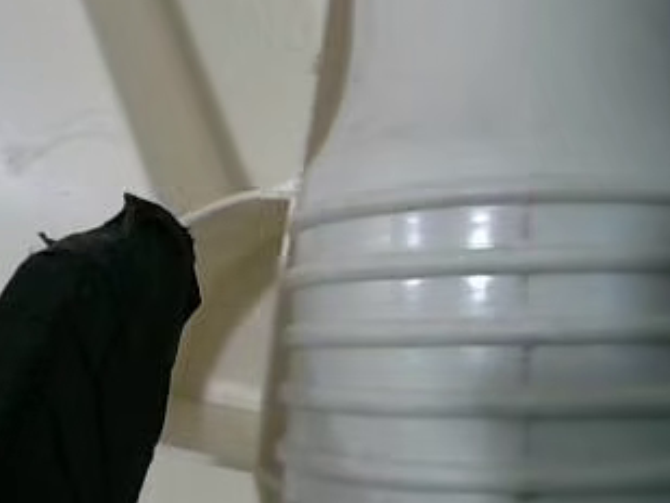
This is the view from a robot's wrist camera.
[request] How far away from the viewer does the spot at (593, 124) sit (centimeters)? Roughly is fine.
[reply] 8
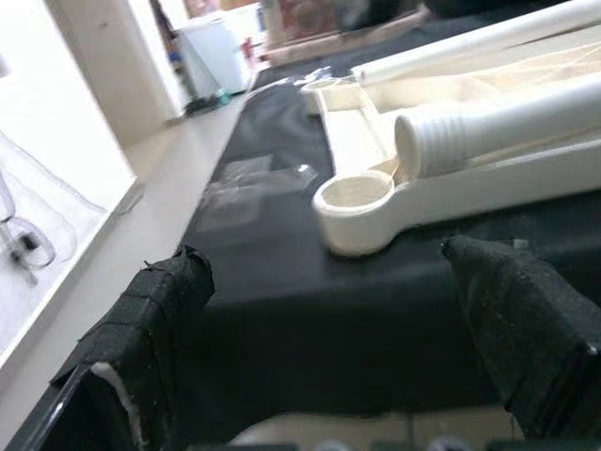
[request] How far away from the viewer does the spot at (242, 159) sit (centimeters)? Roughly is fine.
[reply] 41
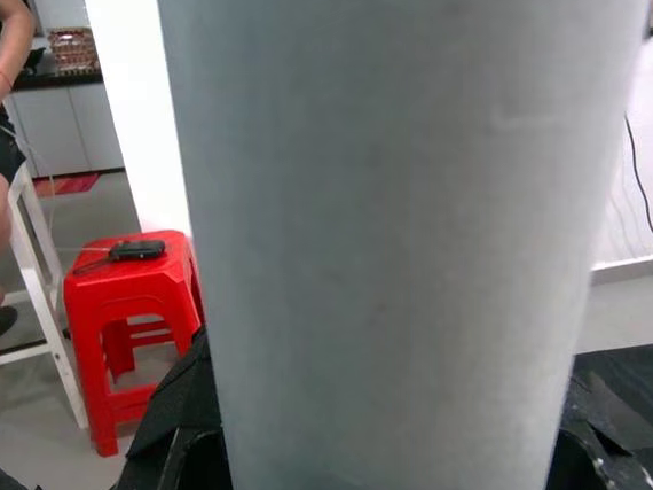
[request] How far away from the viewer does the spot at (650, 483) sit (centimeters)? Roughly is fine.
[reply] 6
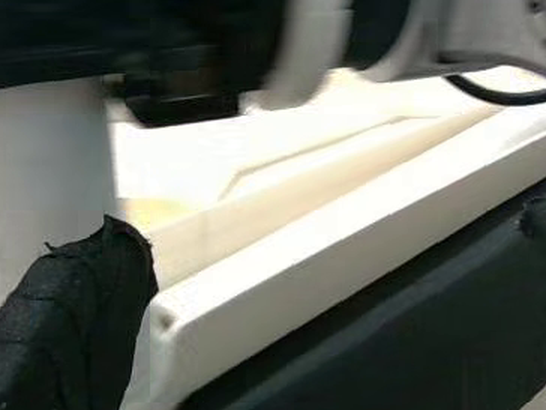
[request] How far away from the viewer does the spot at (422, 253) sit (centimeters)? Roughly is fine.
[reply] 28
